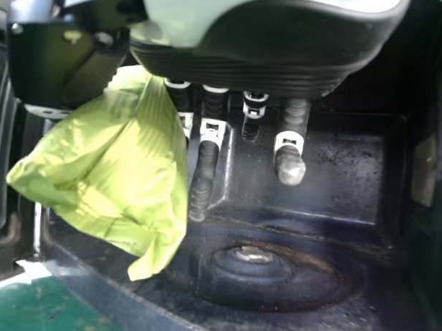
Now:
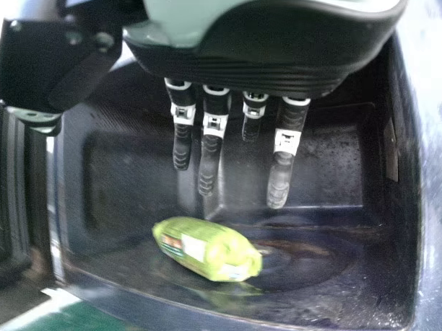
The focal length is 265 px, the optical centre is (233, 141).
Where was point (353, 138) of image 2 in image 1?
[377, 149]
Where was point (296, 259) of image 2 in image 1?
[297, 271]
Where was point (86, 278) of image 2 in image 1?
[63, 257]
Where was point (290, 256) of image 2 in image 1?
[291, 267]
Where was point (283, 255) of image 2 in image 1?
[284, 265]
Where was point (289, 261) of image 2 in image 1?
[290, 273]
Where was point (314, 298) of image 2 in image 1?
[318, 326]
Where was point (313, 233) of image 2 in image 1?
[318, 244]
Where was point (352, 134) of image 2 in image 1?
[377, 145]
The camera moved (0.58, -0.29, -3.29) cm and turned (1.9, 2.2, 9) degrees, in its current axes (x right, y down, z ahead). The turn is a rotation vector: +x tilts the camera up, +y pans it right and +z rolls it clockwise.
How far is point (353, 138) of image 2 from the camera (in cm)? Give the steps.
Same point in image 1: (377, 149)
Lens distortion: too large to triangulate
Estimated depth ≈ 39.0 cm
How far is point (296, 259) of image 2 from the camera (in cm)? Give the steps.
Same point in image 1: (297, 271)
Lens distortion: too large to triangulate
Estimated depth ≈ 27.4 cm
